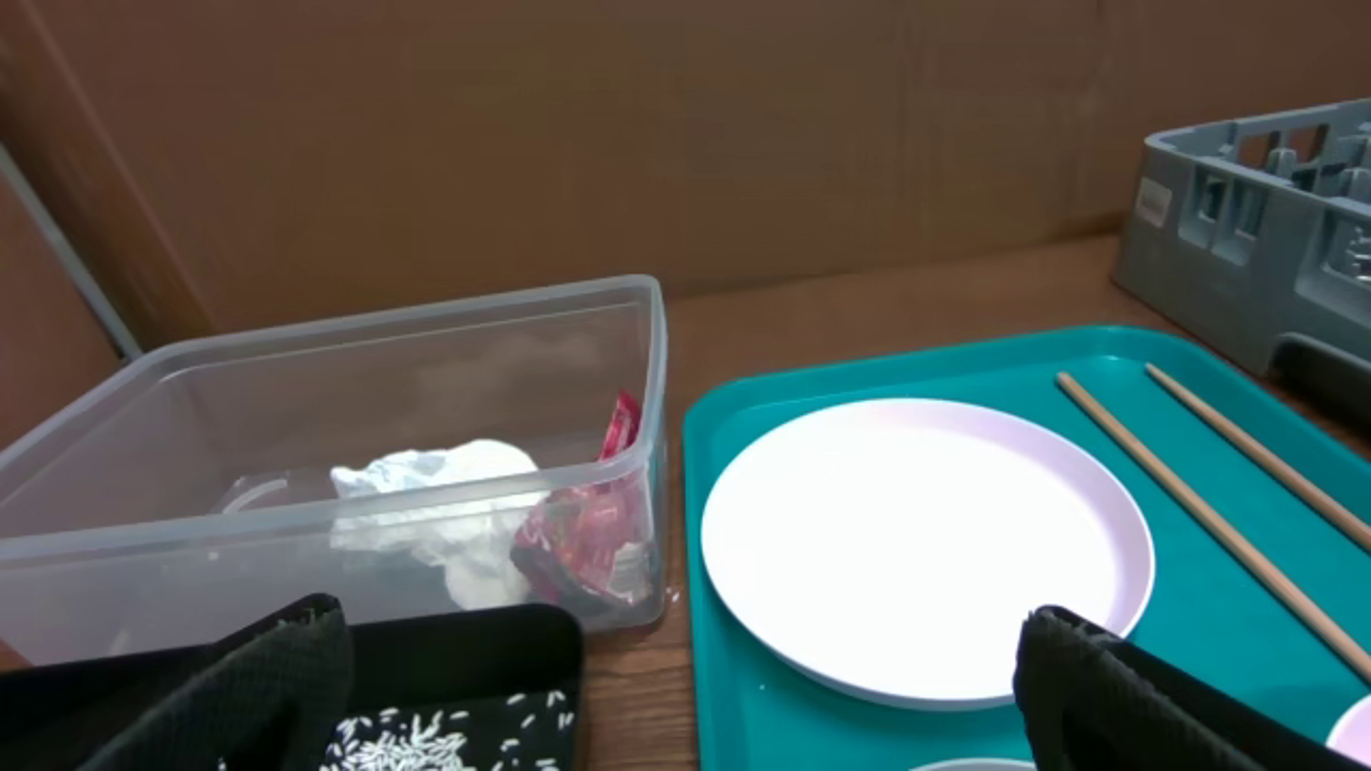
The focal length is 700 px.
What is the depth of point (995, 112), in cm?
54.2
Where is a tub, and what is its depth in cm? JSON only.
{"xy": [324, 407], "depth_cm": 43.3}
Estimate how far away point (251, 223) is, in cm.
61.3
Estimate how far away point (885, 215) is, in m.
0.584
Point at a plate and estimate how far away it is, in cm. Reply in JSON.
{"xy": [922, 538], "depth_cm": 31.9}
